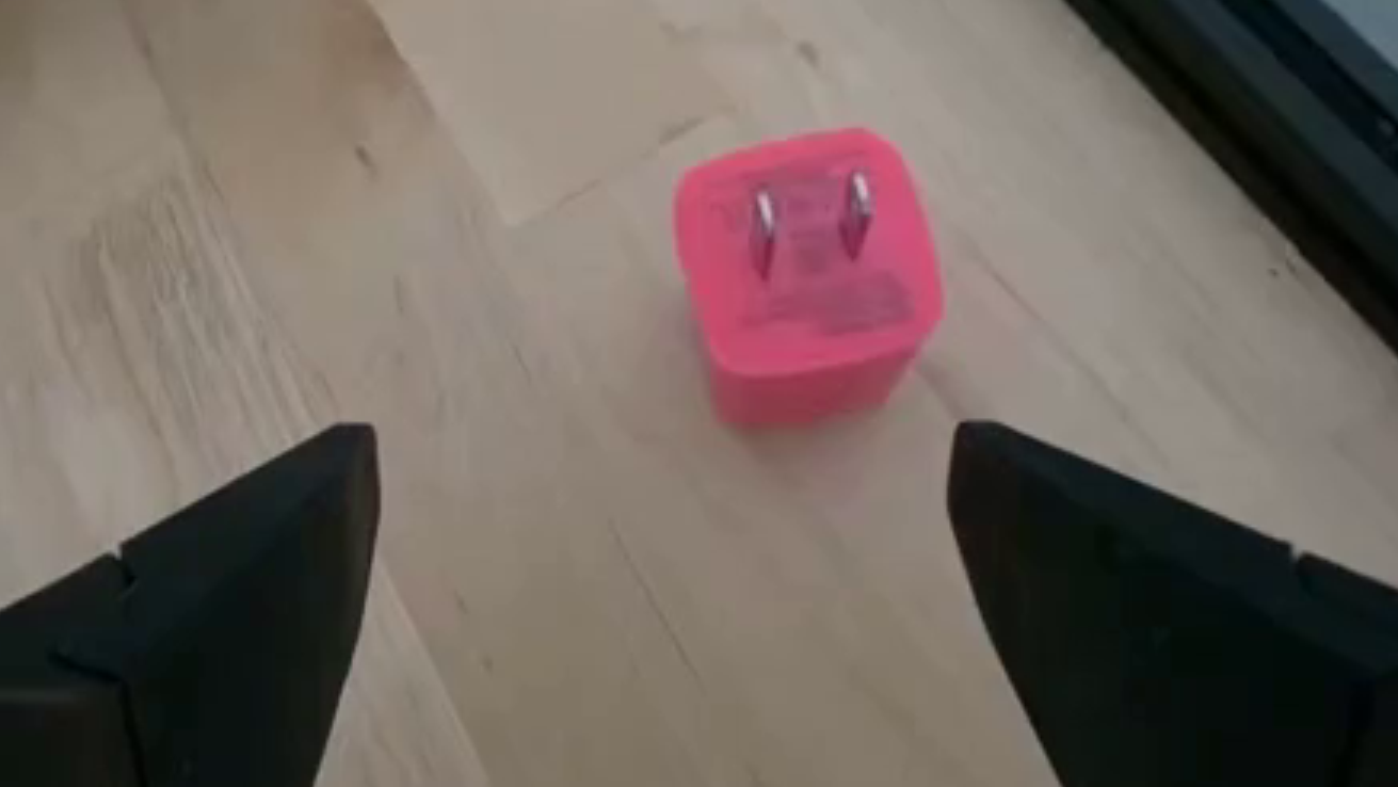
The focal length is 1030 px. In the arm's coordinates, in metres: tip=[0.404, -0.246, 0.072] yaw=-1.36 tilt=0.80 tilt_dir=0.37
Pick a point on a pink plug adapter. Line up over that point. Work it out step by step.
Pink plug adapter: at (801, 219)
Spot straight below the gripper: (690, 563)
Offset right in the picture ≈ 0.019 m
Offset up in the picture ≈ 0.042 m
Picture right, in the arm's axes = (cos(yaw), sin(yaw)) = (cos(-1.36), sin(-1.36)) = (0.209, -0.978)
Picture up, in the arm's axes = (-sin(yaw), cos(yaw)) = (0.978, 0.209)
Move = offset right × picture right + offset up × picture up = 0.019 × (0.209, -0.978) + 0.042 × (0.978, 0.209) = (0.045, -0.010) m
New position = tip + move = (0.404, -0.246) + (0.045, -0.010) = (0.449, -0.256) m
Length of the move = √(0.045² + (-0.010)²) = 0.046 m
Lined up already (within 0.02 m)? 0.046 ≥ 0.02, so no
